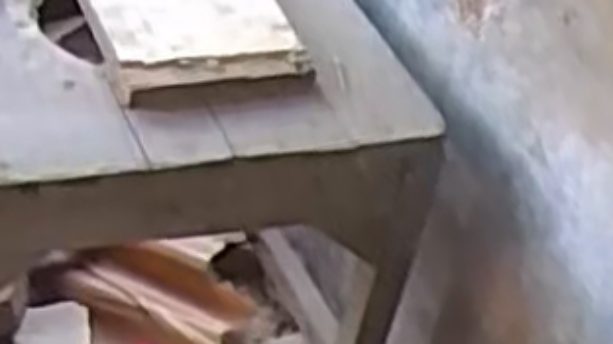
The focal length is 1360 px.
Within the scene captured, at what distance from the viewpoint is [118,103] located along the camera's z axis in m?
1.02

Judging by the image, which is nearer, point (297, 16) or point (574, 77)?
point (574, 77)

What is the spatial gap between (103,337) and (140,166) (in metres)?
0.51

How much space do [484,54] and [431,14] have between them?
10.2cm

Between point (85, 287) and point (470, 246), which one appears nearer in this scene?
point (470, 246)

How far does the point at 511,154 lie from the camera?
107.0cm

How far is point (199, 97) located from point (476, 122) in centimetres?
22.9

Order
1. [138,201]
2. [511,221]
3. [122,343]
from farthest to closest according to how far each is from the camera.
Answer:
[122,343]
[511,221]
[138,201]

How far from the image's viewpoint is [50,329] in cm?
142.7

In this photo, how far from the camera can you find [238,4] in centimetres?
111.6

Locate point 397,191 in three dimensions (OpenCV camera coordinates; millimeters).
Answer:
(72, 16, 1076)

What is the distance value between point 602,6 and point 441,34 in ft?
0.74

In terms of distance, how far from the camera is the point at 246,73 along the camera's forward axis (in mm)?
1078

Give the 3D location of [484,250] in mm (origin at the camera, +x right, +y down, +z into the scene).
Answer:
(148, 65, 1132)

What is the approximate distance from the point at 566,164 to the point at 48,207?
0.39 metres

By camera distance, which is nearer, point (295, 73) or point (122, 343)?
point (295, 73)

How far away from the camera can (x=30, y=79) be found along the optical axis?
41.34 inches

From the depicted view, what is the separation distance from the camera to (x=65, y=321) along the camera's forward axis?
1.43 metres

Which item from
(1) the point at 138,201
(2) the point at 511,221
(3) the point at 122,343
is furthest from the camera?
(3) the point at 122,343

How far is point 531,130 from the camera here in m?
1.06

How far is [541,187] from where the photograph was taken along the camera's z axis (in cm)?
105.2

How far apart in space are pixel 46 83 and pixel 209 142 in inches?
5.57

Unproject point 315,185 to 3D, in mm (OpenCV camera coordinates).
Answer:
(7, 10, 1037)
